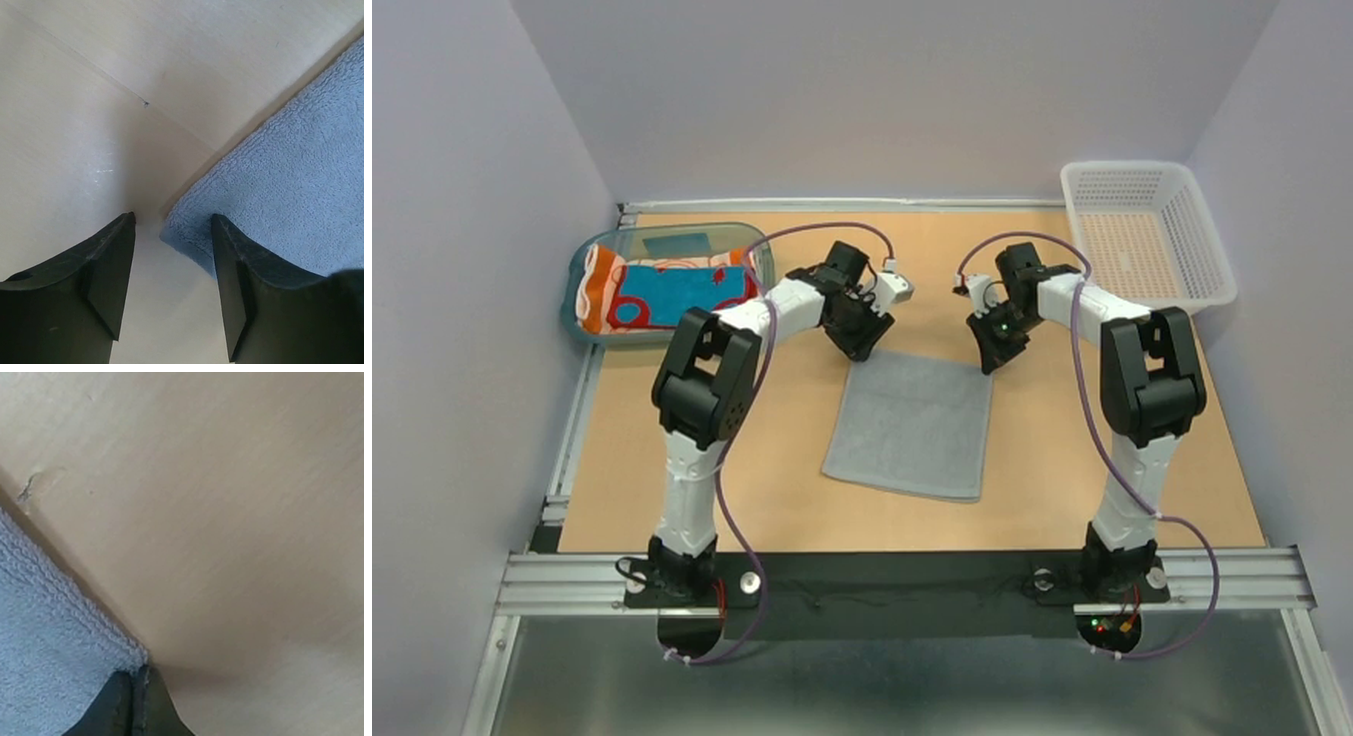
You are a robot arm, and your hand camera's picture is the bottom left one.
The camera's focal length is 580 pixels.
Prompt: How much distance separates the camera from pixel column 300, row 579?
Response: 13 cm

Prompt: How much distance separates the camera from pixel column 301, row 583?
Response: 13 cm

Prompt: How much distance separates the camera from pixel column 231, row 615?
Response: 14 cm

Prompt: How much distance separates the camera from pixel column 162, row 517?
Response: 13 cm

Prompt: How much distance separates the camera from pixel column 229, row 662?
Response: 14 cm

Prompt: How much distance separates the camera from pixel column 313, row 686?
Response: 14 cm

